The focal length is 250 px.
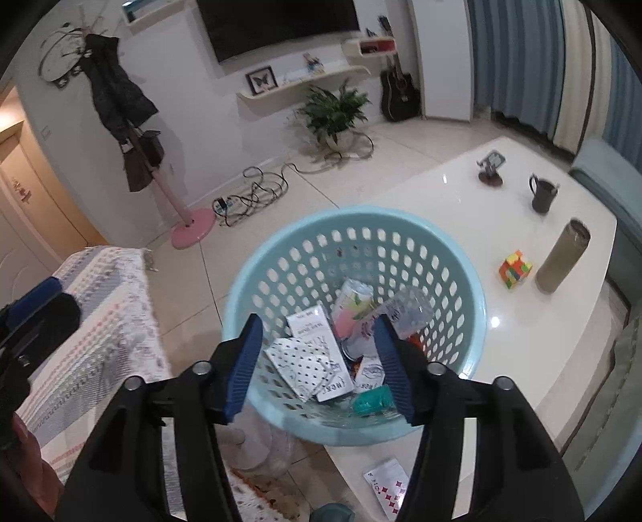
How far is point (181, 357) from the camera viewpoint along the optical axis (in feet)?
3.05

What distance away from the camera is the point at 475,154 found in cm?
73.7

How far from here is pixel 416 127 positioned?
175.8 centimetres

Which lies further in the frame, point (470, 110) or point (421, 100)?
point (421, 100)

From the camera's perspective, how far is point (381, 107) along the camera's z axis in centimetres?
182.7

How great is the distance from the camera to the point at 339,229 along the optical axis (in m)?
0.32

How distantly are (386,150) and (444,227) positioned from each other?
1.24 meters

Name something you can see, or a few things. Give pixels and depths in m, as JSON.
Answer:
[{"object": "blue basket", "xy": [461, 281], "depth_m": 0.223}, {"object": "counter", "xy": [461, 176], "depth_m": 0.671}]

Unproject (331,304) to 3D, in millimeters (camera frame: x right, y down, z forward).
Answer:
(18, 74, 418)

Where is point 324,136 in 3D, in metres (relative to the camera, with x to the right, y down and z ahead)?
(0.029, -0.847, 1.540)

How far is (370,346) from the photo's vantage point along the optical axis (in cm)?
32.3

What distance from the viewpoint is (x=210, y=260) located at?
1263mm

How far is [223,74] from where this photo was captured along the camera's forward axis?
3.728ft

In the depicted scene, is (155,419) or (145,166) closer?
(155,419)

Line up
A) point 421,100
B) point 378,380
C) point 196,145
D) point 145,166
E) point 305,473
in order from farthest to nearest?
1. point 421,100
2. point 196,145
3. point 145,166
4. point 305,473
5. point 378,380

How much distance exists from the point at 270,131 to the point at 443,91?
1.50 meters

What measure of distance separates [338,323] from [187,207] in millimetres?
1665

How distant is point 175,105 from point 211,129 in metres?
0.31
